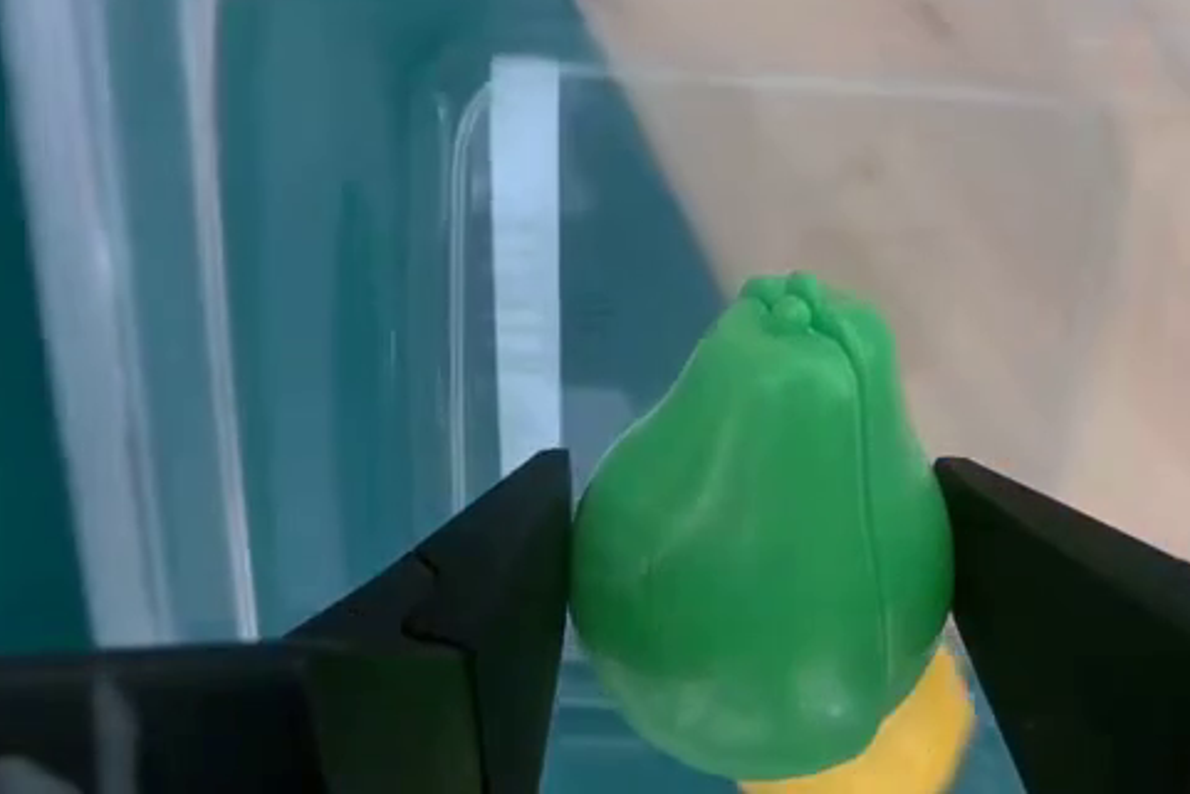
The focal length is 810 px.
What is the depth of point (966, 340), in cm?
15.7
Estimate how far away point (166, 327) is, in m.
0.152
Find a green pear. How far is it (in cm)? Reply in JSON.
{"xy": [765, 523], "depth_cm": 8.2}
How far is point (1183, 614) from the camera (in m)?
0.066
